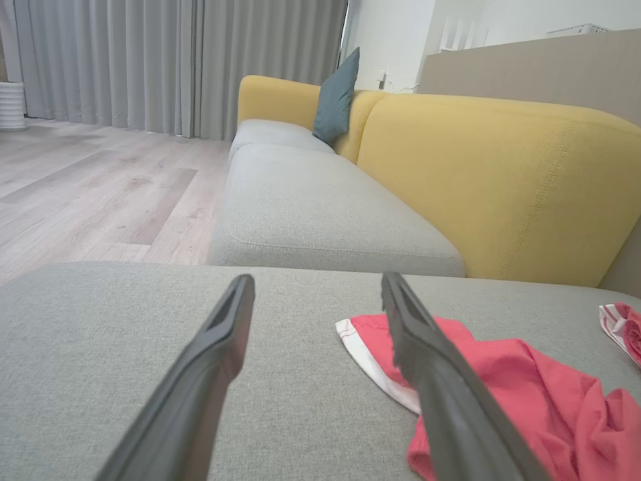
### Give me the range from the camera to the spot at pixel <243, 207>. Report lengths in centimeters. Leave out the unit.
74.1

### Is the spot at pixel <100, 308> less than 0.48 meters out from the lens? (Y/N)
Y.

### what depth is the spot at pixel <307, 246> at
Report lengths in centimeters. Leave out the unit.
64.4

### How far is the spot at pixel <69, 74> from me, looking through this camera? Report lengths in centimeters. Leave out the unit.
304.8

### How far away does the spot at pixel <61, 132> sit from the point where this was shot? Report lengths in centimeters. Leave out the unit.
274.0

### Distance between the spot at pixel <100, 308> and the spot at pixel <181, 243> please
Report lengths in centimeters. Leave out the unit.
98.5

